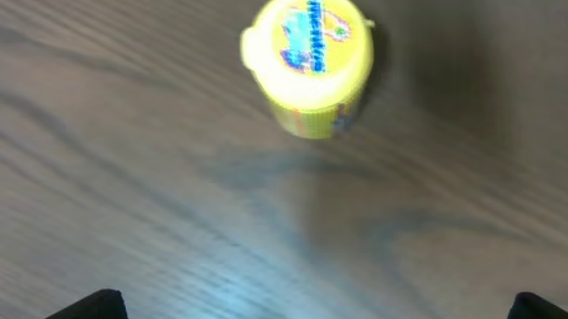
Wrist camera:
(1) Give me the range from the camera to the surface at (400,70). Report lengths in mm. A rough figure will do.
Solution: The surface at (400,70) appears at a camera distance of 268 millimeters.
(2) Does the surface at (46,22) fall at a range of less than 200 millimeters from the camera?
Solution: No.
(3) Are the camera and the surface at (8,214) separated by more than 700 millimeters?
Solution: No.
(4) Checking: how far is the surface at (116,244) from my camera right now, in mm? A rough figure will do.
Solution: Measured from the camera, the surface at (116,244) is 269 millimeters away.
(5) What distance is the surface at (435,74) from the camera at, in mm? A rough figure will do.
Solution: In camera coordinates, the surface at (435,74) has a depth of 266 millimeters.
(6) If I'm looking through this camera, how far away is the surface at (26,186), in mm? A rough figure will do.
Solution: The distance from the camera to the surface at (26,186) is 280 millimeters.
